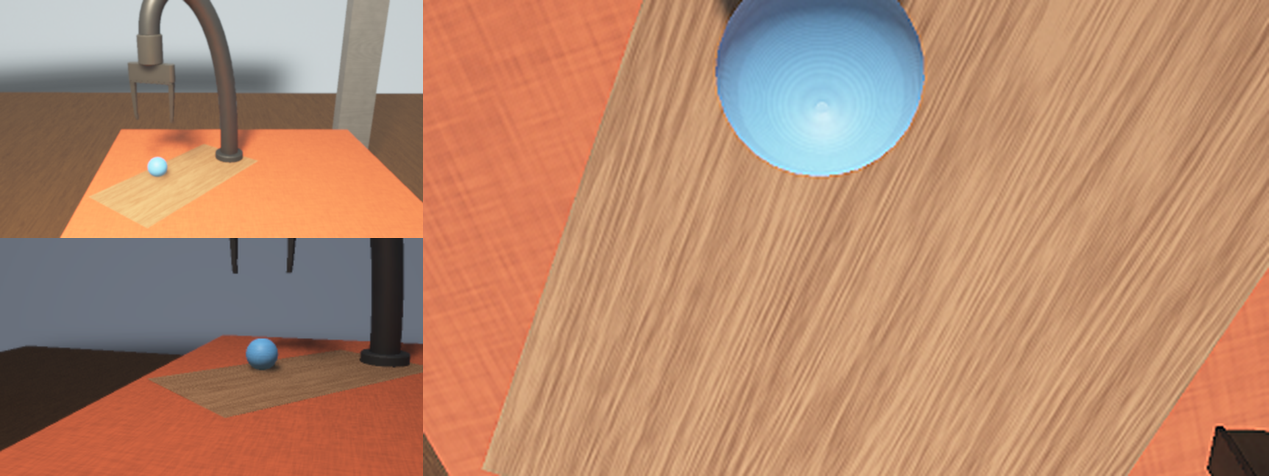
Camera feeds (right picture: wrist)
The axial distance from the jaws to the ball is 0.114 metres.
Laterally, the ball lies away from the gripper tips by 0.002 metres right.
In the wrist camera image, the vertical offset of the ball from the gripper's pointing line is 0.010 metres up.
